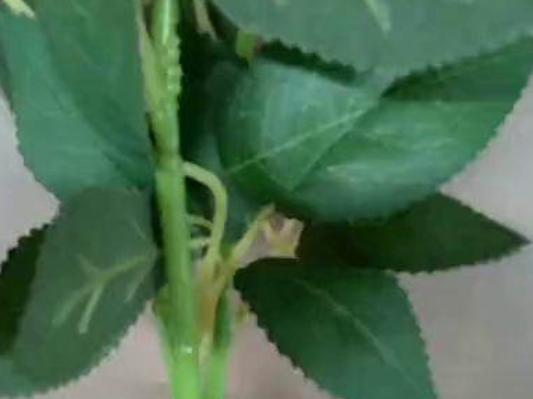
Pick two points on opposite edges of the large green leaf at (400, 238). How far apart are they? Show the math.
Physical size ≈ 4.7 cm
Edge pixels: (300, 256), (495, 222)
Apparent size = √((495 − 300)² + (256 − 222)²) = 198 px
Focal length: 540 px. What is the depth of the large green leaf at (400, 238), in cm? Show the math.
Depth = focal length × physical size ÷ apparent size = 540 × 4.7 ÷ 198 = 12.8 cm
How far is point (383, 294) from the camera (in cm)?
11.6
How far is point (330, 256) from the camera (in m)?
0.125
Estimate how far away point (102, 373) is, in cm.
17.4
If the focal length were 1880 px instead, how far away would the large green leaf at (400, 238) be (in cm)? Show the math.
Depth = focal length × physical size ÷ apparent size = 1880 × 4.7 ÷ 198 = 44.6 cm
